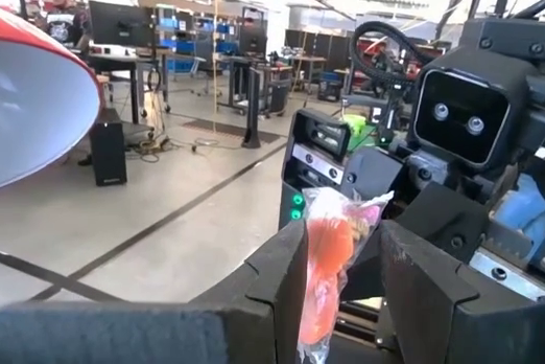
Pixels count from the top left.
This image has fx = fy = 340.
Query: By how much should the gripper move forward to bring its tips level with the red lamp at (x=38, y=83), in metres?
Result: 0.072 m.
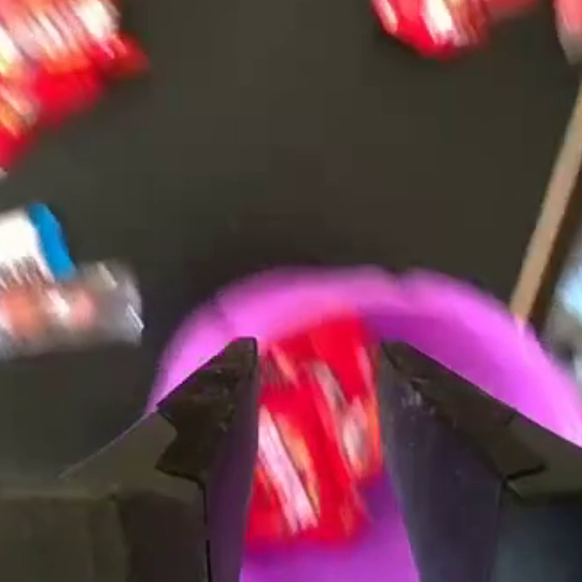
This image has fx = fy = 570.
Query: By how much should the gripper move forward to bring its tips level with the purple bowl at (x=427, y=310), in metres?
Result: 0.084 m.
